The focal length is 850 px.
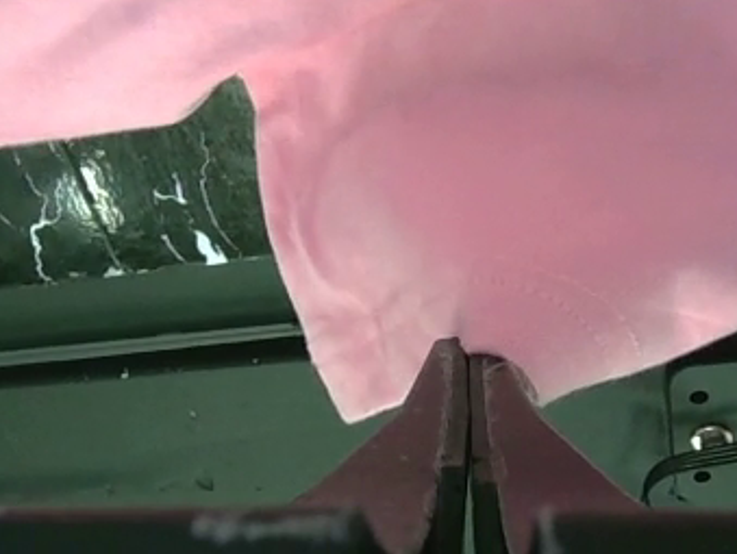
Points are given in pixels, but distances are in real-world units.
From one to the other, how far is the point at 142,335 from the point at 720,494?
0.216 m

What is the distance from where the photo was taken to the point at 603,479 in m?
0.088

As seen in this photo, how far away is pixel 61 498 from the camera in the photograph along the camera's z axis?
0.370 metres

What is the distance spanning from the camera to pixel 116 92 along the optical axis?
9.99 inches

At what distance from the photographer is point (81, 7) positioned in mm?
240

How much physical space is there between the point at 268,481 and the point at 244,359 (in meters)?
0.061

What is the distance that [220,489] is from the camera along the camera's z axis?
0.350m

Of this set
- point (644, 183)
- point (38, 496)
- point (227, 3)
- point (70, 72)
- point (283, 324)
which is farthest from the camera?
point (38, 496)

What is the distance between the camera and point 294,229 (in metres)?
0.239

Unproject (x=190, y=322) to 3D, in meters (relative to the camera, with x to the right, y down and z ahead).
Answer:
(-0.061, 0.016, 0.305)

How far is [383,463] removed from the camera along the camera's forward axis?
0.306 ft

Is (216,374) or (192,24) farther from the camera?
(216,374)

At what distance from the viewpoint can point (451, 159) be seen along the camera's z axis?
0.214m

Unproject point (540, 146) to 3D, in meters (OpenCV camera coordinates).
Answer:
(0.043, -0.032, 0.208)

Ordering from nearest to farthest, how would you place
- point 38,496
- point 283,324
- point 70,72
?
1. point 70,72
2. point 283,324
3. point 38,496

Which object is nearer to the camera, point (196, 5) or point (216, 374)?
point (196, 5)

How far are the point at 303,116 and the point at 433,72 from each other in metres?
0.040

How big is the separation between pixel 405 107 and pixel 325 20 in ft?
0.105

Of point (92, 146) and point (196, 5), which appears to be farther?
point (92, 146)

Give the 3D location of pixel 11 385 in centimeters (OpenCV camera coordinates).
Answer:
(-13.1, 4.0, 33.5)

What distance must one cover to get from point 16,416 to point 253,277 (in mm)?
124

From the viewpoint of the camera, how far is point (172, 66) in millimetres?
244

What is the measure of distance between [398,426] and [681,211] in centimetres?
12.2
